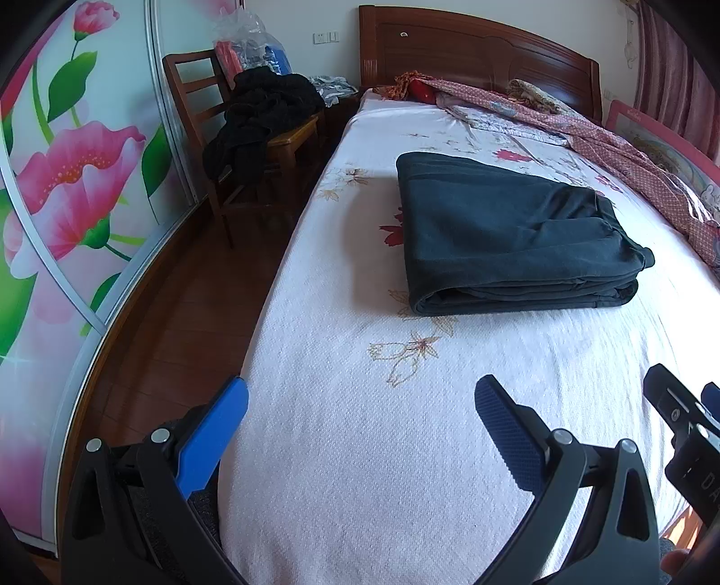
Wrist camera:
What distance is the spot at pixel (x=330, y=407) from the camera at? I need it in cm.
=> 16.6 cm
Hey, which is nearer the camera, the spot at pixel (x=294, y=253) or the spot at pixel (x=528, y=307)?
=> the spot at pixel (x=528, y=307)
If you measured from the camera, would the spot at pixel (x=469, y=321) or the spot at pixel (x=332, y=272) be closer?
=> the spot at pixel (x=469, y=321)
Which is the closer of the two, the spot at pixel (x=295, y=246) or the spot at pixel (x=543, y=102)?
=> the spot at pixel (x=295, y=246)
